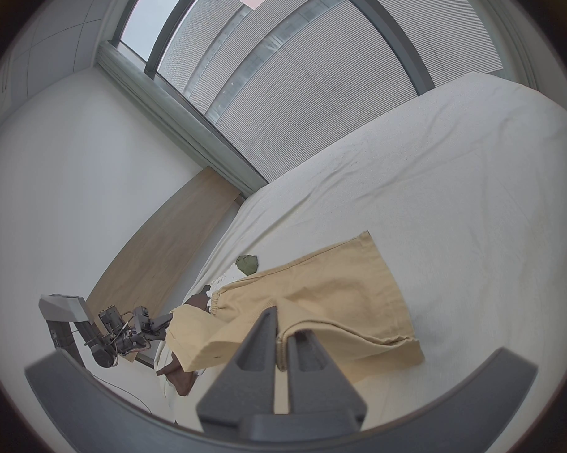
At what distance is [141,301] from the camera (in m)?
0.67

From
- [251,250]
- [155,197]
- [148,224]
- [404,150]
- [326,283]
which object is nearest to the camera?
[326,283]

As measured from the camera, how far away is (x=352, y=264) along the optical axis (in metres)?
0.29

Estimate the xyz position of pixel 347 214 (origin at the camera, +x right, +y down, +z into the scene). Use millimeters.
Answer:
(166, -31, 399)

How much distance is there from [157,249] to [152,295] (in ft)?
0.93

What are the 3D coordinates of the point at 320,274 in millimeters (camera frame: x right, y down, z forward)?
(77, 99, 324)

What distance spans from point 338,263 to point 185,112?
1451mm

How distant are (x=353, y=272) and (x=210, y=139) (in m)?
1.31

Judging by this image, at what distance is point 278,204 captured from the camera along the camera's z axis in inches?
31.06

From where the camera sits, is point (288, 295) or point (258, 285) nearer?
point (288, 295)

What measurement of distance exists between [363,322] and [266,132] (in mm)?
1268

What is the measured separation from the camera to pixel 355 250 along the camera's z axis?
308 millimetres

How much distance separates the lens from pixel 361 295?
9.13 inches

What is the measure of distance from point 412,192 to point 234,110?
1.28 m

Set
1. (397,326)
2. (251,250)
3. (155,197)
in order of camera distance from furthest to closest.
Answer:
(155,197) > (251,250) > (397,326)

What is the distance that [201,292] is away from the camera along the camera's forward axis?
64.6cm

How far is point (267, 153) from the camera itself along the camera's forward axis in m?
1.22

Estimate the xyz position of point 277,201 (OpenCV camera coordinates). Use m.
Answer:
(-0.031, -0.133, 0.837)

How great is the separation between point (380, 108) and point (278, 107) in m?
0.68

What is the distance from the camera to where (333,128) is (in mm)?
956

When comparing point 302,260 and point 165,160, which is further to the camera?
point 165,160

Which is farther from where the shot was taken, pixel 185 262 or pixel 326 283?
pixel 185 262

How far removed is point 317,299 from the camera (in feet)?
0.94
